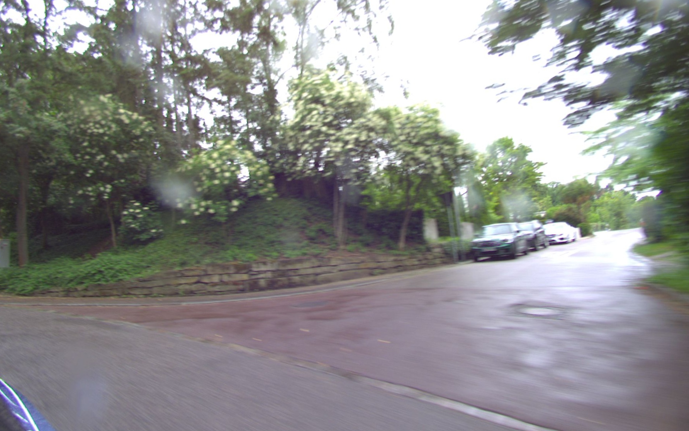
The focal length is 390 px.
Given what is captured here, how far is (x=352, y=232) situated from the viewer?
1514 cm

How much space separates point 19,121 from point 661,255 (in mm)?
18416

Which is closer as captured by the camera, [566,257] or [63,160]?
[63,160]

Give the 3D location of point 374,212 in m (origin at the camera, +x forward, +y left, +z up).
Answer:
(16.83, -1.32, 0.12)

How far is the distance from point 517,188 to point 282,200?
112ft

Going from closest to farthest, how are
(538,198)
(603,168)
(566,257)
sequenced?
(603,168) → (566,257) → (538,198)

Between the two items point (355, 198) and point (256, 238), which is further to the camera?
point (355, 198)

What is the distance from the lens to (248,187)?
1494 centimetres

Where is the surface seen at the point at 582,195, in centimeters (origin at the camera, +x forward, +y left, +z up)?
(3896, -2346, 197)

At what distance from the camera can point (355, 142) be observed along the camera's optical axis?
12.5 metres

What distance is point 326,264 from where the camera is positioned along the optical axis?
12135mm

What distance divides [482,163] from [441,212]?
4568 mm

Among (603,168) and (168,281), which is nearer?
(168,281)

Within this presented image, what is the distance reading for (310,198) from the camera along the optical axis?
51.4 ft

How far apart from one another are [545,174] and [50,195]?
155 feet

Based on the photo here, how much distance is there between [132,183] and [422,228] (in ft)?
42.3

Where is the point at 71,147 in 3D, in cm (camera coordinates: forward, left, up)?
(1238, 902, 219)

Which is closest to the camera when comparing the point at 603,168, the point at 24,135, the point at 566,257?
the point at 24,135

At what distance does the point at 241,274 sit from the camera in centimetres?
1097

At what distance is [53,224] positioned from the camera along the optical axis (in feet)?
55.3

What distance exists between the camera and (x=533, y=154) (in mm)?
45575

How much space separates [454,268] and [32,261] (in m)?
16.5

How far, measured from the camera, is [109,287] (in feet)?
34.7
